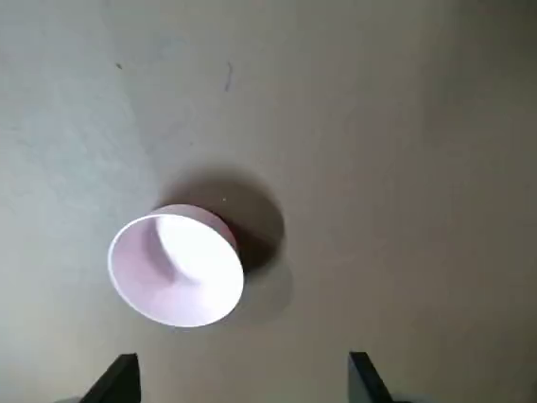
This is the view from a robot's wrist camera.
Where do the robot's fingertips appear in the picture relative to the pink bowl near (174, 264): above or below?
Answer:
below
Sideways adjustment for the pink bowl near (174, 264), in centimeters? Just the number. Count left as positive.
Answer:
8.6
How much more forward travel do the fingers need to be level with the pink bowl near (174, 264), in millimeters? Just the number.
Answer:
218
